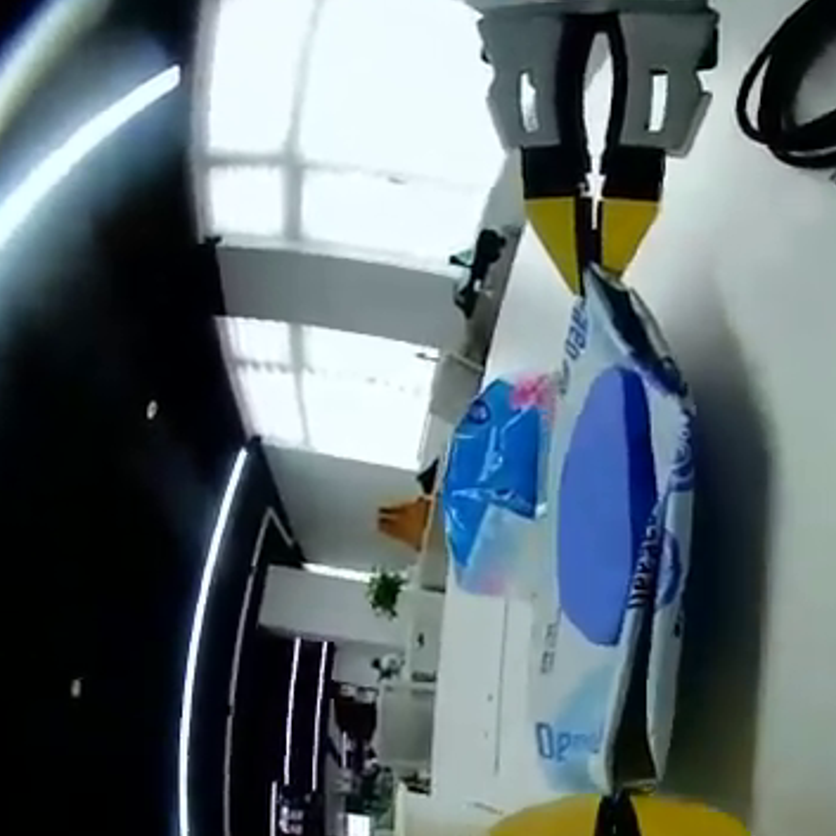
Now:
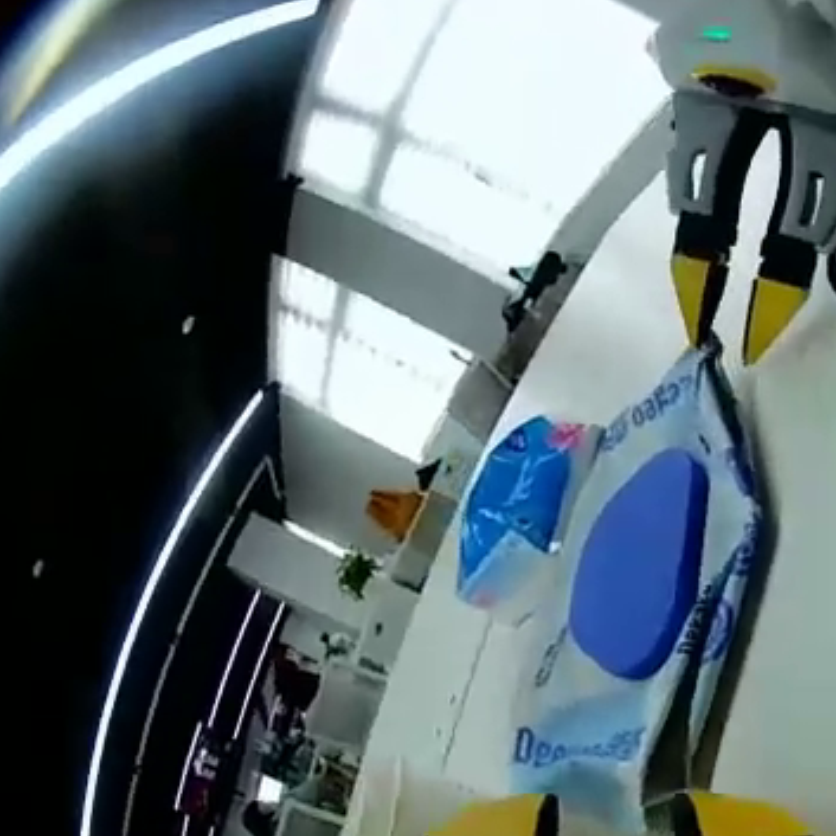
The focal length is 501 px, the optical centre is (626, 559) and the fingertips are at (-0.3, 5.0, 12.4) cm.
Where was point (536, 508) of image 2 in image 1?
[512, 474]
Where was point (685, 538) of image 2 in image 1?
[630, 464]
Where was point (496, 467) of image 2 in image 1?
[462, 446]
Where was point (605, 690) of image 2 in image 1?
[599, 663]
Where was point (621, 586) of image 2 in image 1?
[590, 536]
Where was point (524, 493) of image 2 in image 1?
[496, 463]
